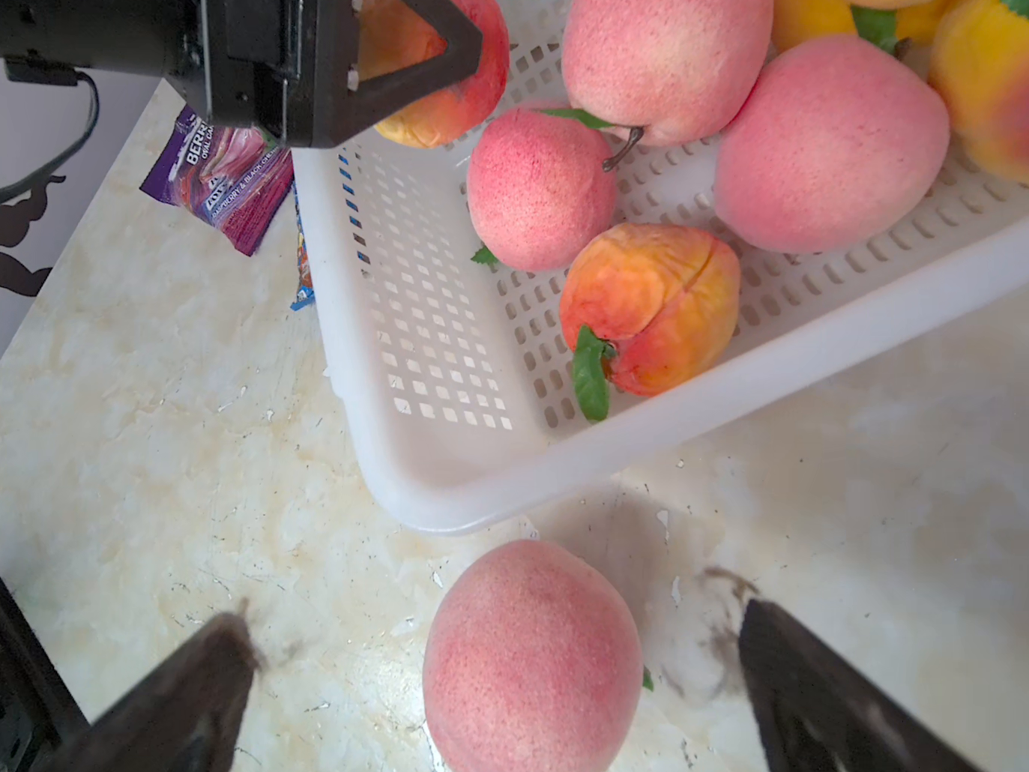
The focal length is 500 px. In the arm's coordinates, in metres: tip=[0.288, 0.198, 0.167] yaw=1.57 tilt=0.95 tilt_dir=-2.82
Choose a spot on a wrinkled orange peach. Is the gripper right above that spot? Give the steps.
Wrinkled orange peach: at (653, 283)
Where the gripper would land: (607, 618)
Error right in the image: about 0.031 m
Error up in the image: about 0.109 m
Image right, in the arm's axes = (cos(yaw), sin(yaw)) = (cos(1.57), sin(1.57)) = (0.001, 1.000)
Image up, in the arm's axes = (-sin(yaw), cos(yaw)) = (-1.000, 0.001)
Move = error right * image right + error up * image up = 0.031 * (0.001, 1.000) + 0.109 * (-1.000, 0.001) = (-0.109, 0.031) m
Goal = tip + move = (0.288, 0.198) + (-0.109, 0.031) = (0.179, 0.229) m
Length of the move = sqrt((-0.109)^2 + 0.031^2) = 0.113 m
Lined up (within 0.02 m)? 0.113 >= 0.02, so no
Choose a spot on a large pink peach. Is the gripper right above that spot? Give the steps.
Large pink peach: at (533, 649)
Where the gripper would land: (607, 618)
Error right in the image: about -0.020 m
Error up in the image: about -0.008 m
Image right, in the arm's axes = (cos(yaw), sin(yaw)) = (cos(1.57), sin(1.57)) = (0.001, 1.000)
Image up, in the arm's axes = (-sin(yaw), cos(yaw)) = (-1.000, 0.001)
Move = error right * image right + error up * image up = -0.020 * (0.001, 1.000) + (-0.008) * (-1.000, 0.001) = (0.008, -0.020) m
Goal = tip + move = (0.288, 0.198) + (0.008, -0.020) = (0.296, 0.178) m
Length of the move = sqrt(0.008^2 + (-0.020)^2) = 0.022 m
Lined up (within 0.02 m)? 0.022 >= 0.02, so no
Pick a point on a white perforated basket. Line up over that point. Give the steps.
White perforated basket: at (473, 436)
Where the gripper would land: (607, 618)
Error right in the image: about -0.053 m
Error up in the image: about 0.066 m
Image right, in the arm's axes = (cos(yaw), sin(yaw)) = (cos(1.57), sin(1.57)) = (0.001, 1.000)
Image up, in the arm's axes = (-sin(yaw), cos(yaw)) = (-1.000, 0.001)
Move = error right * image right + error up * image up = -0.053 * (0.001, 1.000) + 0.066 * (-1.000, 0.001) = (-0.066, -0.053) m
Goal = tip + move = (0.288, 0.198) + (-0.066, -0.053) = (0.222, 0.145) m
Length of the move = sqrt((-0.066)^2 + (-0.053)^2) = 0.085 m
Lined up before the move (within 0.02 m)? 0.085 >= 0.02, so no
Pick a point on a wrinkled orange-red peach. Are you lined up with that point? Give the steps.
Wrinkled orange-red peach: at (398, 37)
Where the gripper would land: (607, 618)
Error right in the image: about -0.049 m
Error up in the image: about 0.197 m
Image right, in the arm's axes = (cos(yaw), sin(yaw)) = (cos(1.57), sin(1.57)) = (0.001, 1.000)
Image up, in the arm's axes = (-sin(yaw), cos(yaw)) = (-1.000, 0.001)
Move = error right * image right + error up * image up = -0.049 * (0.001, 1.000) + 0.197 * (-1.000, 0.001) = (-0.197, -0.049) m
Goal = tip + move = (0.288, 0.198) + (-0.197, -0.049) = (0.091, 0.149) m
Length of the move = sqrt((-0.197)^2 + (-0.049)^2) = 0.203 m
Lined up (within 0.02 m)? 0.203 >= 0.02, so no
